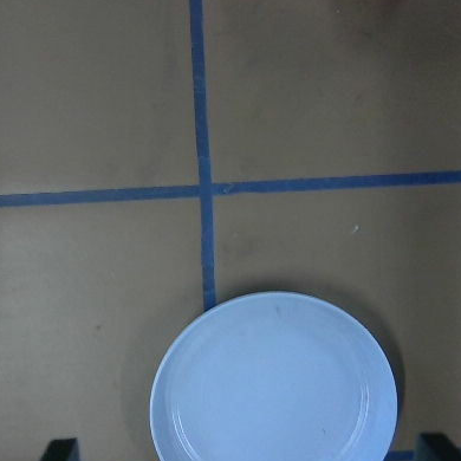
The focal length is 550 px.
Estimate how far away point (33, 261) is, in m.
0.450
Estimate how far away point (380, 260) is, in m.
0.452
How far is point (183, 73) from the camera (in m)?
0.431
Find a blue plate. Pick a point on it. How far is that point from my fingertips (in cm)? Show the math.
Where the fingertips would meet: pixel (243, 448), depth ≈ 16.0 cm
Blue plate: pixel (276, 401), depth ≈ 46.6 cm
Forward = object depth − fingertip depth = 46.6 − 16.0 = 30.6 cm
Right of the fingertips ≈ 5.0 cm
Down from the fingertips ≈ 7.0 cm
Straight-line distance = √(forward² + right² + down²) = √(30.6² + 5.0² + 7.0²) = 31.8 cm
